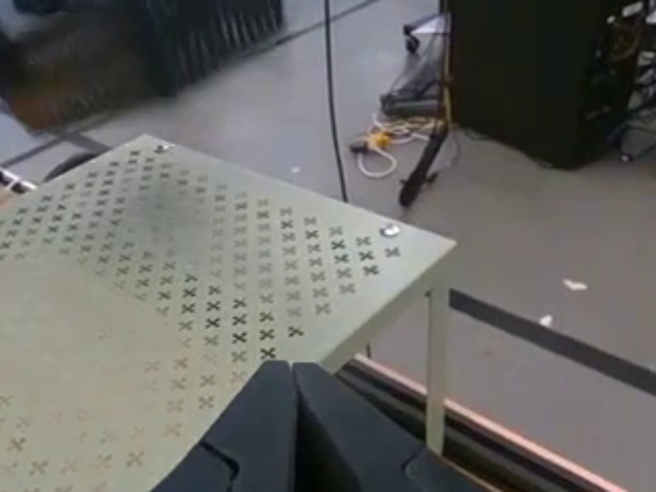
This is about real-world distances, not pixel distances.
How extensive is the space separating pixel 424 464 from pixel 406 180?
7.859 ft

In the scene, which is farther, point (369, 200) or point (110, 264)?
point (369, 200)

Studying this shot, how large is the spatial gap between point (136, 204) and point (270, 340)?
138 mm

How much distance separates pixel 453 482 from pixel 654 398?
164.7 cm

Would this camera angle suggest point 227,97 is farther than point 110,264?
Yes

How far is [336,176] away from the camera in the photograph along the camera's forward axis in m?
2.49

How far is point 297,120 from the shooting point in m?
2.95

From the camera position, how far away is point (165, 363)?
24.8cm

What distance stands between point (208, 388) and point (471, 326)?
5.212ft

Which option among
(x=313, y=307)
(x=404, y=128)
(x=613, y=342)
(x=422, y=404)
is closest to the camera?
(x=313, y=307)

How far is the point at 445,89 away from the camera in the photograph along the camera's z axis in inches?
100.75

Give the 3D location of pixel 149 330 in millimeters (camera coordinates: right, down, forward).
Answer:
(-74, 35, 265)

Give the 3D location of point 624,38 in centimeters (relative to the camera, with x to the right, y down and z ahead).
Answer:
(92.3, -65.5, 227.4)

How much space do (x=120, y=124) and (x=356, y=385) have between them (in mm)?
2926

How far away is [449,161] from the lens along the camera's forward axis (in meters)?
2.51

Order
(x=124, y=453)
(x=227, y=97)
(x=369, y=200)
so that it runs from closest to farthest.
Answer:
(x=124, y=453), (x=369, y=200), (x=227, y=97)

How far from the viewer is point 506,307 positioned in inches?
71.69

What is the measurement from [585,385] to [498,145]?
4.057ft

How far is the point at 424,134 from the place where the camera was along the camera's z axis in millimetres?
2734

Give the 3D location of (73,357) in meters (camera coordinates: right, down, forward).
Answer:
(-0.102, 0.044, 0.254)

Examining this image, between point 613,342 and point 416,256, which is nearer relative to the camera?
point 416,256

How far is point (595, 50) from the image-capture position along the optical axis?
2198 mm

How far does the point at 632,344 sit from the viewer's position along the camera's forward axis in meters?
1.68
